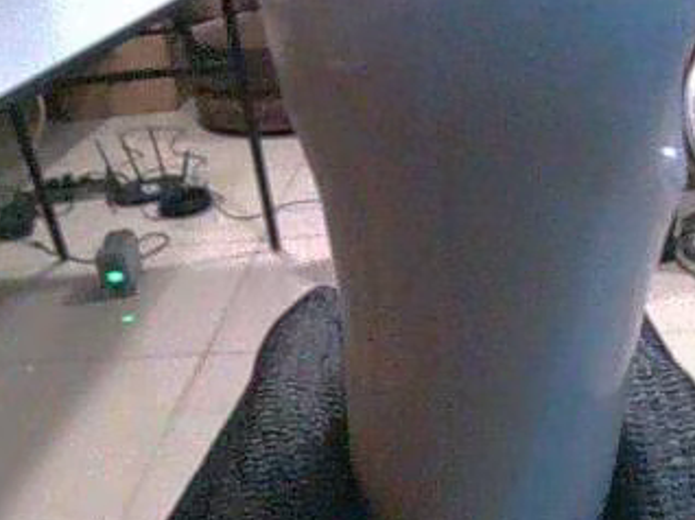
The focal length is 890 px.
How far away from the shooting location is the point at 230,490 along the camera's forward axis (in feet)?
0.209

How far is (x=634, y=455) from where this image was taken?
0.212 ft

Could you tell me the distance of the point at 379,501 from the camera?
0.202 feet

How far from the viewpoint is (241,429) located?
73 millimetres

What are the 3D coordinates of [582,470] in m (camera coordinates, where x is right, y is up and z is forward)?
(0.015, -0.014, 0.058)

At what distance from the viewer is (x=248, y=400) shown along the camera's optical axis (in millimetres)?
79

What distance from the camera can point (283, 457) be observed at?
0.065m

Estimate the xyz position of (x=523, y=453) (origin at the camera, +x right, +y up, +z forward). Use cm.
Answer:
(1.1, -1.2, 5.6)

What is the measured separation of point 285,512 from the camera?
61 millimetres

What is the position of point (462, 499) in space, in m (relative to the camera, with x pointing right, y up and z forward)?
(0.007, -0.016, 0.058)

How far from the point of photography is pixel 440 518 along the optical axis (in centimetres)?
5.9

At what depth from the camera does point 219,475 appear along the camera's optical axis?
6.8 cm
